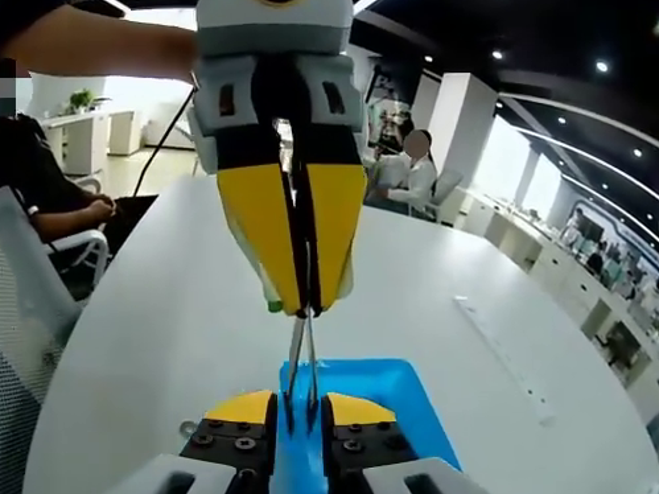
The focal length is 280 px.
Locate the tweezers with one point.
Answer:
(296, 354)

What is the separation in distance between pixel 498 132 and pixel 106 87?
256.27 inches

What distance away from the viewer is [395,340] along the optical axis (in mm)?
343

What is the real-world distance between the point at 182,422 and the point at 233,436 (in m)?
0.15

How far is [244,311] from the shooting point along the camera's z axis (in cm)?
30.7

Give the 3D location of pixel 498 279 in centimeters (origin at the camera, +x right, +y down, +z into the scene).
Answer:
(49.4, 8.3, 70.3)

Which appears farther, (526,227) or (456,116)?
(456,116)

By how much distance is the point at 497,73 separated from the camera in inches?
114.78

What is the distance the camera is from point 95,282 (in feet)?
1.84

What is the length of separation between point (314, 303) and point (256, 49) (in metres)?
0.12

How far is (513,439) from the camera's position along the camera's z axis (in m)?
0.23

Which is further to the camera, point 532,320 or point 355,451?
point 532,320

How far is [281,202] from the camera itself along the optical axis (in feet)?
0.28

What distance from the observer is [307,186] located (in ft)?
0.31

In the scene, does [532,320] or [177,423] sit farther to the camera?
[532,320]

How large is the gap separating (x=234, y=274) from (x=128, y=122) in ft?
13.22

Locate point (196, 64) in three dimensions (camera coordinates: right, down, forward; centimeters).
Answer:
(-6.4, -9.6, 10.9)

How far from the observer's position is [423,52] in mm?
3305
